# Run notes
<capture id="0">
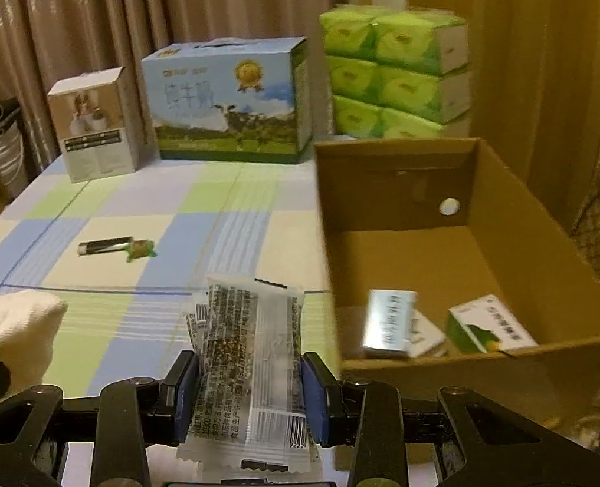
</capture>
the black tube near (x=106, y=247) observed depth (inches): 23.4
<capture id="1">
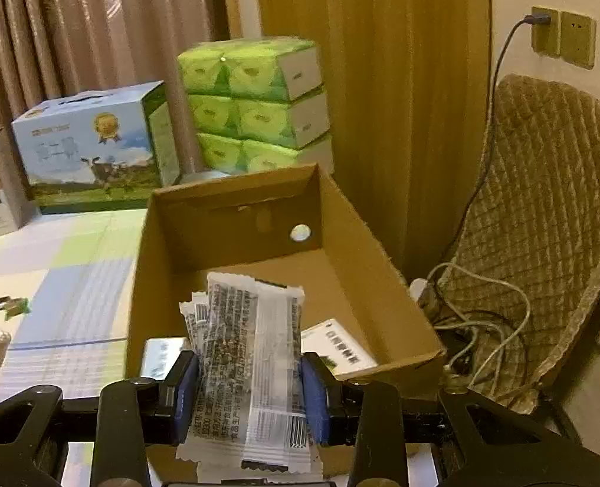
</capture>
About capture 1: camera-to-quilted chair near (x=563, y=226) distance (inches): 26.2
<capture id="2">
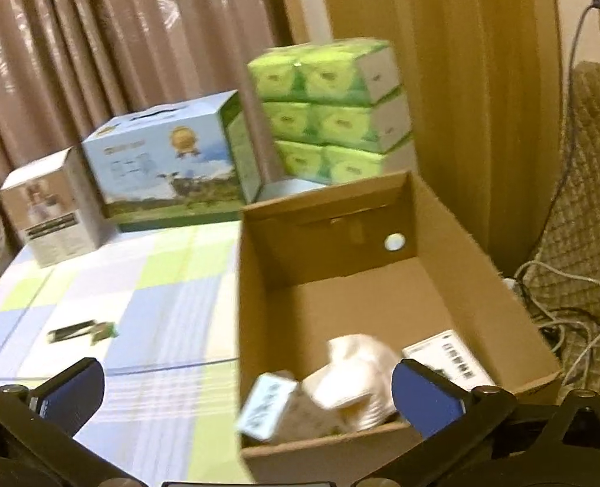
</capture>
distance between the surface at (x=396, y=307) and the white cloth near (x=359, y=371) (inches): 7.5
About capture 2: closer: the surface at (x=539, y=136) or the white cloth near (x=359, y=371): white cloth near (x=359, y=371)
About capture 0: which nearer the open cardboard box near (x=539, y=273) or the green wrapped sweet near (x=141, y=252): open cardboard box
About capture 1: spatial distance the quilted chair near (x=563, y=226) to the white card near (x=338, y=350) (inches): 19.9
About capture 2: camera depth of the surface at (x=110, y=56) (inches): 57.1
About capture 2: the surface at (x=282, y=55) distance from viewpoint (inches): 28.2
